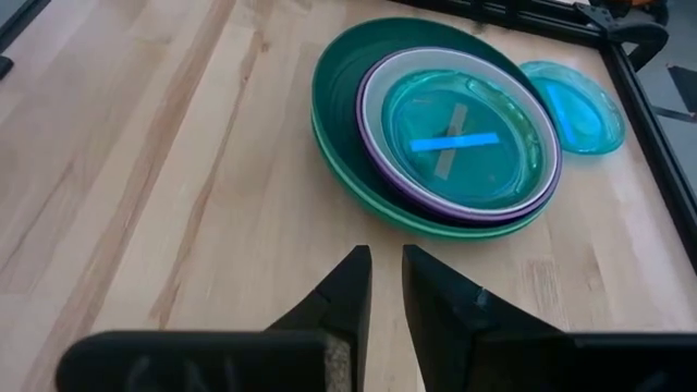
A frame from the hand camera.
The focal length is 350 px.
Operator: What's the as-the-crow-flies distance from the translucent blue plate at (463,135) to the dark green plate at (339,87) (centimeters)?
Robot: 12.4 cm
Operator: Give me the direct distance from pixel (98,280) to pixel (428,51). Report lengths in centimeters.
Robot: 34.8 cm
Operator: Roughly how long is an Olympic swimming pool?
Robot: An Olympic swimming pool is 50 metres long.
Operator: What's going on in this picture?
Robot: A black gripper points toward a stack of green, white, purple and teal plates on a light wooden table, with another clear teal plate beside the stack.
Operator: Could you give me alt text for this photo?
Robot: A stack of colourful plates on a wooden table, seen from above a black robot gripper.
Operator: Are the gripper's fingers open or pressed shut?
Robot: Slightly open
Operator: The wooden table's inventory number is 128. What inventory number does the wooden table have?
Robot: 128
